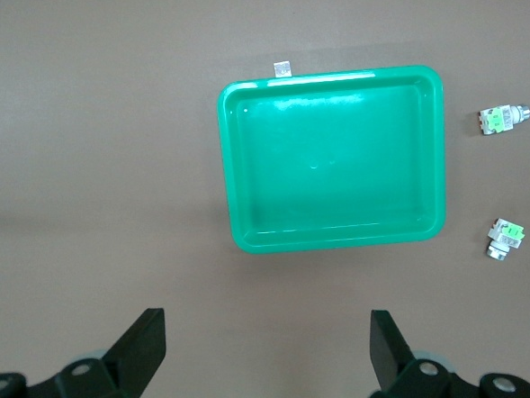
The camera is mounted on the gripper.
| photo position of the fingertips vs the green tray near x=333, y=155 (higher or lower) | Lower. |
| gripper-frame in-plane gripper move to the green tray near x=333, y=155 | Right: 8 cm and up: 8 cm. |
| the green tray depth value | 56 cm. |
